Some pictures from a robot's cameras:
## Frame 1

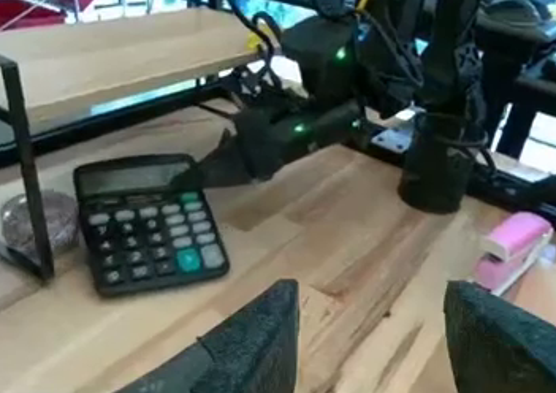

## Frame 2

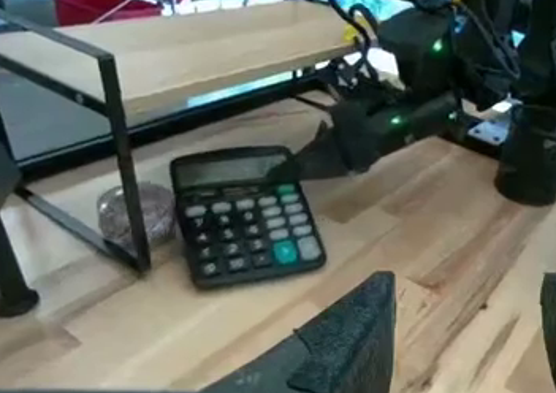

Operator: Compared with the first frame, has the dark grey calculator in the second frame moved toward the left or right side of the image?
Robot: right
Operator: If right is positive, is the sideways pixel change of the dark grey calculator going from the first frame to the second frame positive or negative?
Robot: positive
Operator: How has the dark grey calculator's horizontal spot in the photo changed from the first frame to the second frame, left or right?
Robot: right
